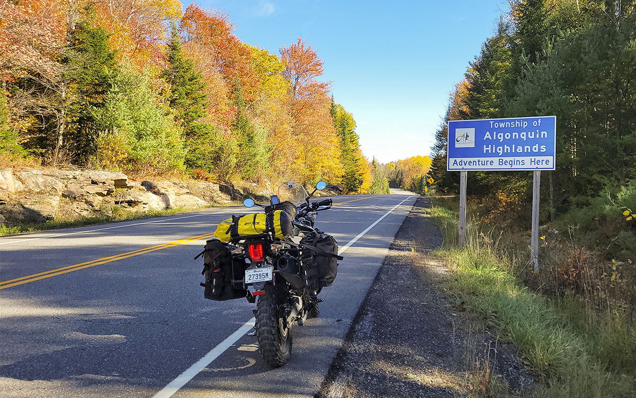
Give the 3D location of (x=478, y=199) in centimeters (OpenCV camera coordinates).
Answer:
(1028, 5, 2453)

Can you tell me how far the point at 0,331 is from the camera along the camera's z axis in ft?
13.3

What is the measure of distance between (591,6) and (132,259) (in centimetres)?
1713

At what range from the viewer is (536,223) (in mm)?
8086

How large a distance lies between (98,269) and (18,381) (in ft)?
12.5

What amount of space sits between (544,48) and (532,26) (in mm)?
2178

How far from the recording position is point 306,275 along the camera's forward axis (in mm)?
3607

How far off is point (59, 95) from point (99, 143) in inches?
107

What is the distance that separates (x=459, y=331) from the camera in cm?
438

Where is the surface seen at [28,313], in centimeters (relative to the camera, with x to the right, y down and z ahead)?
(-347, 137, 458)

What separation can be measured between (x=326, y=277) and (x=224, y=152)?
2550 cm

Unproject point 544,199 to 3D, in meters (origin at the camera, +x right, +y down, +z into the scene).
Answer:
(8.38, 0.01, 14.15)

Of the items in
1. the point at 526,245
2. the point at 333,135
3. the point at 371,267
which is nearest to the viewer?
the point at 371,267

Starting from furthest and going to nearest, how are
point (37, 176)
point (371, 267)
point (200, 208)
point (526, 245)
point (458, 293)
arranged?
point (200, 208)
point (37, 176)
point (526, 245)
point (371, 267)
point (458, 293)

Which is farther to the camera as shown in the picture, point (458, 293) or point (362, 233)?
point (362, 233)

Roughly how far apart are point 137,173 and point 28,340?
18841 mm

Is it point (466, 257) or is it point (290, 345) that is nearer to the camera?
point (290, 345)

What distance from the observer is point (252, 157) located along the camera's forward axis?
97.6 feet

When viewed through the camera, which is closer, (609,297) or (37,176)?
(609,297)

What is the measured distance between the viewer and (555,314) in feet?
17.4

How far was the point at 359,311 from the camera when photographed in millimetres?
5023

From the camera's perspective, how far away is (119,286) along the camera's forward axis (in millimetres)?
5766

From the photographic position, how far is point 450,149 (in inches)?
381
